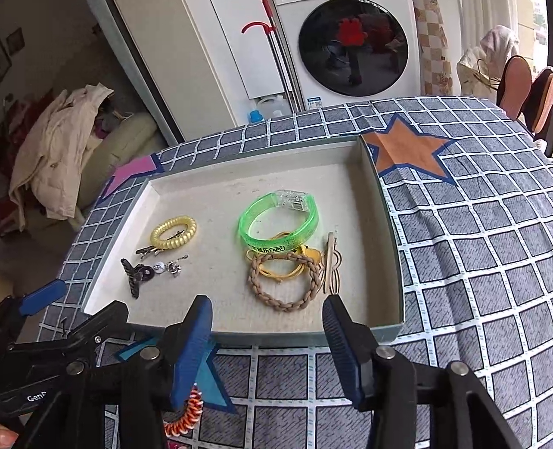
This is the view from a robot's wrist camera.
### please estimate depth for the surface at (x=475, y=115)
30.7 cm.

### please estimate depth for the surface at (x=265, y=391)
16.1 cm.

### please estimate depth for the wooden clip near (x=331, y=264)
21.3 cm.

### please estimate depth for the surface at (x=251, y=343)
17.8 cm.

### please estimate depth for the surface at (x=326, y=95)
115.1 cm.

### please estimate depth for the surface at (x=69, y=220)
88.1 cm.

